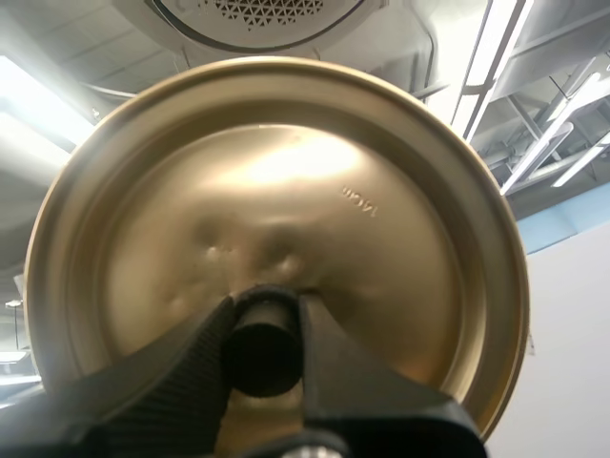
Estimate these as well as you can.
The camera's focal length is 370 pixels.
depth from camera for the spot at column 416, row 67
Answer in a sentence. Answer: Along the camera's viewing axis, the spot at column 416, row 67 is 1.95 meters out.
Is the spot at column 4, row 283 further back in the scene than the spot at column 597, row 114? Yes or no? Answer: No
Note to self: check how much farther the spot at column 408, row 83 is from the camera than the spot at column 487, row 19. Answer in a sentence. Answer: The front-to-back separation from the spot at column 487, row 19 back to the spot at column 408, row 83 is 0.45 meters.
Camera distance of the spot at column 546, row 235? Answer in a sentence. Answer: In camera coordinates, the spot at column 546, row 235 has a depth of 5.20 meters.
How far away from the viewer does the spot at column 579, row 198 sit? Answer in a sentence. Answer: The distance between the lens and the spot at column 579, row 198 is 5.25 meters.
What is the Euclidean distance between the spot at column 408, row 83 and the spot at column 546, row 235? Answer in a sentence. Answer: As the crow flies, the spot at column 408, row 83 to the spot at column 546, row 235 is 4.32 meters.
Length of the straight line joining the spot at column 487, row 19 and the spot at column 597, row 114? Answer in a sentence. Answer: The distance separating the spot at column 487, row 19 and the spot at column 597, row 114 is roughly 3.88 meters.
